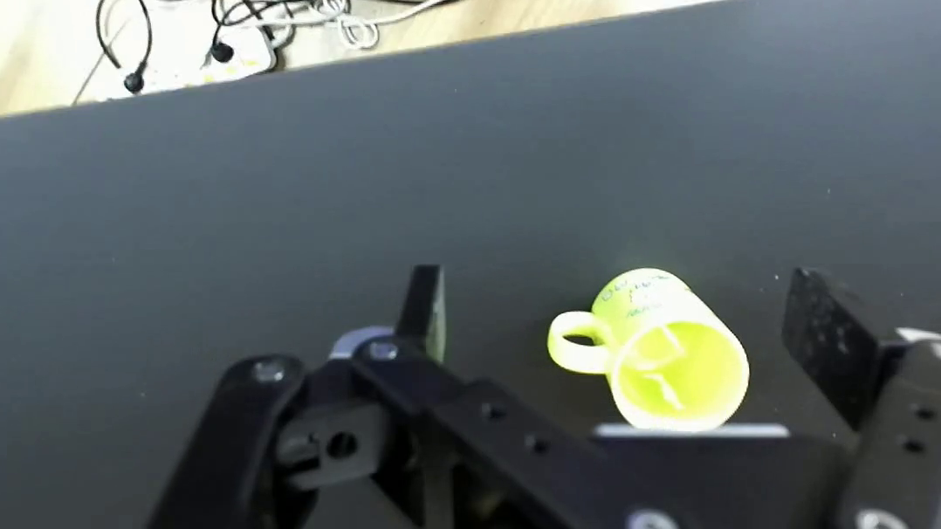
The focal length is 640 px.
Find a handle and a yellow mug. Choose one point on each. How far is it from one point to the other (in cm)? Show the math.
Handle: at (579, 357), depth: about 42.0 cm
Yellow mug: at (668, 355), depth: about 45.0 cm
Difference in the image plane: about 6.7 cm
Depth difference = 45.0 - 42.0 = 3.0 cm
Straight-line distance = sqrt(difference in the image plane^2 + depth difference^2) = sqrt(6.7^2 + 3.0^2) = 7.3 cm
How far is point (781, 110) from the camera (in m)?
0.462
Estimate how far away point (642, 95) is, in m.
0.457
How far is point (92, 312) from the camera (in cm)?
48.3
